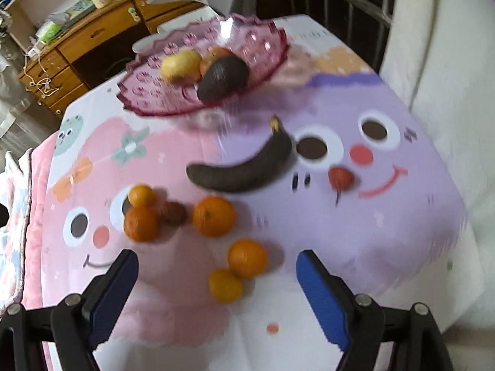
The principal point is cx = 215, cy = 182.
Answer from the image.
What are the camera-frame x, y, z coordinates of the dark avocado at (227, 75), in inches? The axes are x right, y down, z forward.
(0.5, -5.5, 10.2)
